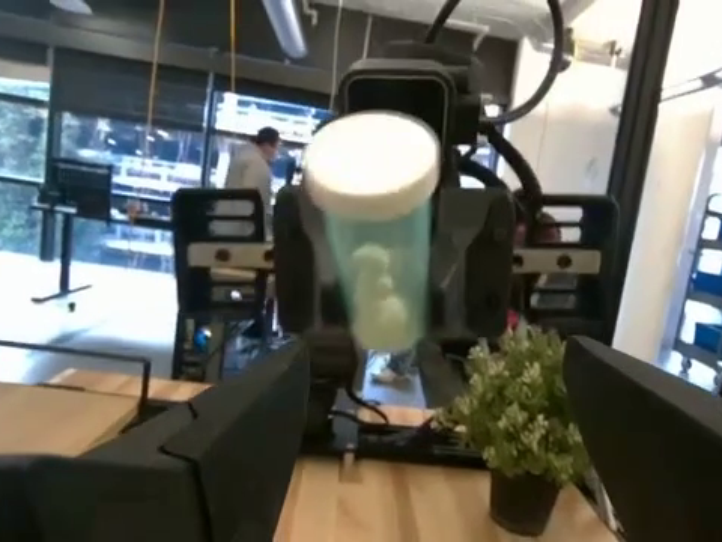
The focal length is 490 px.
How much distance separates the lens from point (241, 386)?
0.082 m

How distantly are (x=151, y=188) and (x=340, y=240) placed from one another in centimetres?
450.2

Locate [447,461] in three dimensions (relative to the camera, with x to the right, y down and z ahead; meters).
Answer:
(0.118, 0.258, 0.650)

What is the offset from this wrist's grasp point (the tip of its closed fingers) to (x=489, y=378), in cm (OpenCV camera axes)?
(11.9, 9.4, 39.8)

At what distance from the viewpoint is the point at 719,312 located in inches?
157.74

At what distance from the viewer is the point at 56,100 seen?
4.170m

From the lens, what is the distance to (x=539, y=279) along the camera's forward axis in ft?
0.678

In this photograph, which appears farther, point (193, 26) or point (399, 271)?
point (193, 26)

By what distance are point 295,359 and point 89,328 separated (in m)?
3.780

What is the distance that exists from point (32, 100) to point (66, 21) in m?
0.699

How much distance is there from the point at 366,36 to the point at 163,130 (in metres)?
1.916

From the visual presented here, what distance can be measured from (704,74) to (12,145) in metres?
5.632

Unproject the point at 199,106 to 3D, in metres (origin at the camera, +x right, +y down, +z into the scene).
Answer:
(-1.363, -1.396, 4.220)

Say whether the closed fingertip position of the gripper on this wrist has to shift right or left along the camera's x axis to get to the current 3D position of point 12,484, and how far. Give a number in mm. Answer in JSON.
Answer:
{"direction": "left", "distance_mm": 43}

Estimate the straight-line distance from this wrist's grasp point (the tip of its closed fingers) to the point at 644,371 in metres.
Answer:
0.042

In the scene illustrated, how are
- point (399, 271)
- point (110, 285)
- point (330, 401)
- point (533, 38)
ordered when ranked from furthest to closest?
point (533, 38) > point (110, 285) > point (330, 401) > point (399, 271)

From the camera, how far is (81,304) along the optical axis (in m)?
3.813

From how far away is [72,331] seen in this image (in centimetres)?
330.2

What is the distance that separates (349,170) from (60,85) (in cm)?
498.9

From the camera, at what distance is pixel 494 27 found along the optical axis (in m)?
4.472

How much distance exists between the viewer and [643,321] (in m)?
4.332

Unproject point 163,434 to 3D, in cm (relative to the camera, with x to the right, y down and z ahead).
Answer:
(-2.6, 2.2, 6.6)

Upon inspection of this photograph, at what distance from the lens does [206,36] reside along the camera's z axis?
4.170 meters

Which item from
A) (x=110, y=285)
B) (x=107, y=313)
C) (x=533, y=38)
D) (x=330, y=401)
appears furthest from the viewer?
(x=533, y=38)

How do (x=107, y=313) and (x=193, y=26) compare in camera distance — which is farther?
(x=193, y=26)

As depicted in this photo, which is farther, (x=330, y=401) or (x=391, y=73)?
(x=330, y=401)

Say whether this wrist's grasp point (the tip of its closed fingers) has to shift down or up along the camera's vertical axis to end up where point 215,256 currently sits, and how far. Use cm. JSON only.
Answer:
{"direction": "up", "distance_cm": 2.6}
